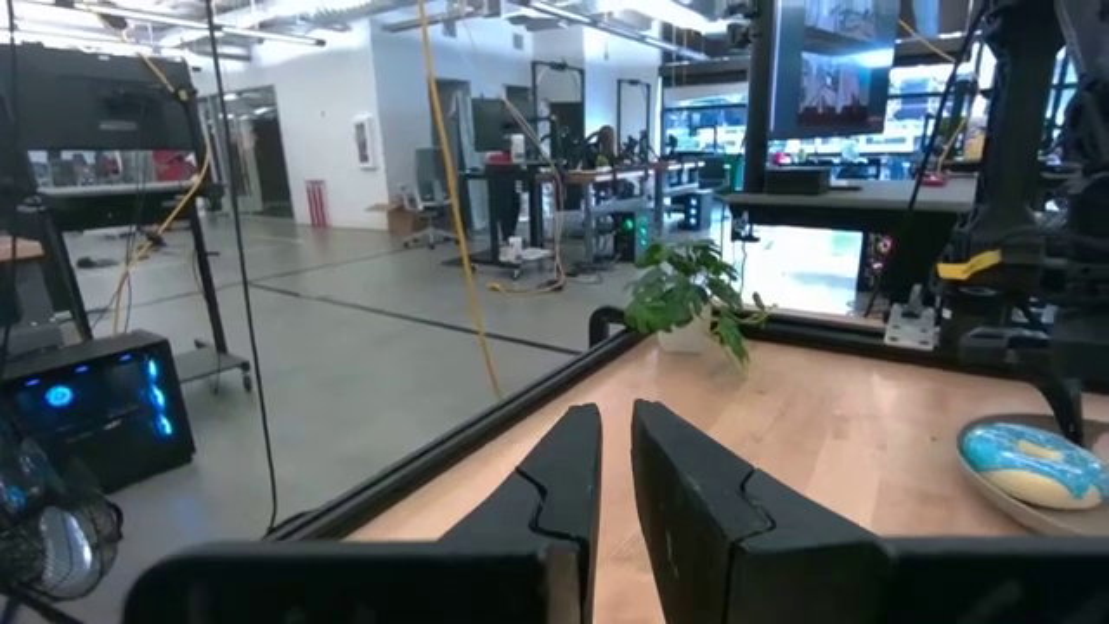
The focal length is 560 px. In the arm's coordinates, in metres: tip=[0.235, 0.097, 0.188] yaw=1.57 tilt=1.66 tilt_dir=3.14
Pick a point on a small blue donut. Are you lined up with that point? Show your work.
Small blue donut: at (1042, 468)
Where the gripper would land if lowered straight down: below the image
Error right in the image ≈ 0.320 m
Error up in the image ≈ 0.241 m
Image right, in the arm's axes = (cos(yaw), sin(yaw)) = (cos(1.57), sin(1.57)) = (0.001, 1.000)
Image up, in the arm's axes = (-sin(yaw), cos(yaw)) = (-1.000, 0.001)
Move = error right × image right + error up × image up = 0.320 × (0.001, 1.000) + 0.241 × (-1.000, 0.001) = (-0.241, 0.320) m
Target = tip + move = (0.235, 0.097) + (-0.241, 0.320) = (-0.006, 0.417) m
Length of the move = √((-0.241)² + 0.320²) = 0.401 m
Lined up (within 0.02 m)? 0.401 ≥ 0.02, so no
